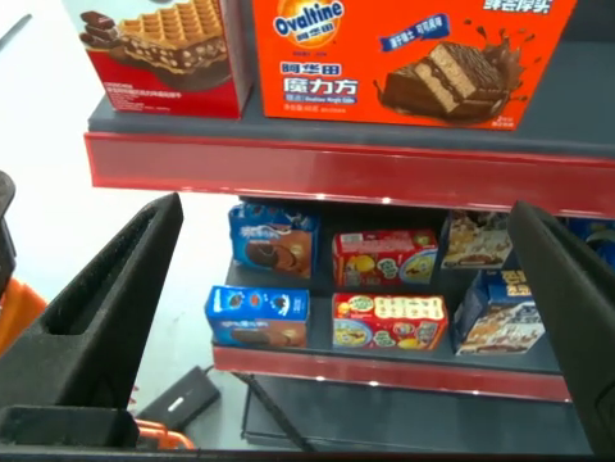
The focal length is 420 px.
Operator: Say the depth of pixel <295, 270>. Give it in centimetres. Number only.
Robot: 61.9
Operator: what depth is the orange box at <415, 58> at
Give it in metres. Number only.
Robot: 0.246
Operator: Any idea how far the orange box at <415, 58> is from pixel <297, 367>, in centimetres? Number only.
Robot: 44.7
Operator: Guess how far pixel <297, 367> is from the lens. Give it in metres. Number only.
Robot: 0.578
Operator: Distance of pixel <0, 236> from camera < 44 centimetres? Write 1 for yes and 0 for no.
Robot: 1
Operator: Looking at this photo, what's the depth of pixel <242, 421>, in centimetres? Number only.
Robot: 85.8
